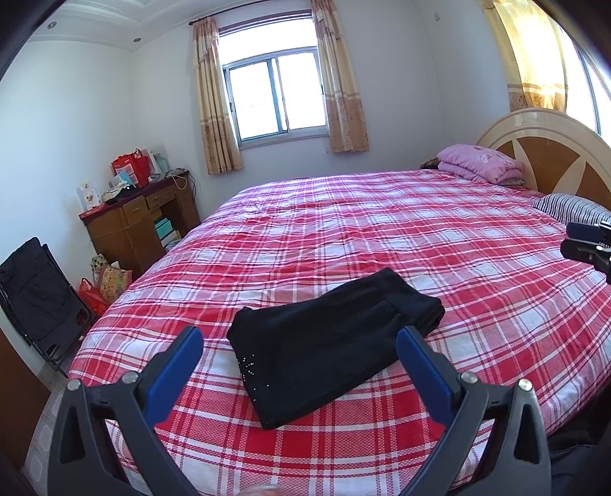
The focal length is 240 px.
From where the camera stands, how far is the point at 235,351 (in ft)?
0.92

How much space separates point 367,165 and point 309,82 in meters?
1.09

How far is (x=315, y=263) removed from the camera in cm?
51.3

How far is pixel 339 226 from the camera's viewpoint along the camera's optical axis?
0.67m

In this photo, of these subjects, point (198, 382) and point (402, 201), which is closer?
point (198, 382)

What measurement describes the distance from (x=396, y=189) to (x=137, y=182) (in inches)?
88.66

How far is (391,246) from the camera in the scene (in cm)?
53.2

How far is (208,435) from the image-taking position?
0.20m

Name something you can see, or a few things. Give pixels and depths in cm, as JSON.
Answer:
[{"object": "red plaid bedspread", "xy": [420, 237], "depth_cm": 55.6}]

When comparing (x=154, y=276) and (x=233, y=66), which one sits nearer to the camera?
(x=154, y=276)

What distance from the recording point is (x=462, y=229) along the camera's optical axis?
21.52 inches

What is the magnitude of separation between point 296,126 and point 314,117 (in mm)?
216

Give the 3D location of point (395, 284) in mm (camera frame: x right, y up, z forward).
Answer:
(154, -39, 347)

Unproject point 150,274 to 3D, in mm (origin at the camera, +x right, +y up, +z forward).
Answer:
(-424, -41, 575)

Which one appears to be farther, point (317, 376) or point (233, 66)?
point (233, 66)

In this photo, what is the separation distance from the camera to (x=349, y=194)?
971mm

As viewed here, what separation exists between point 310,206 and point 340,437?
31.72 inches

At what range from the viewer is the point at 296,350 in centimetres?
27.7
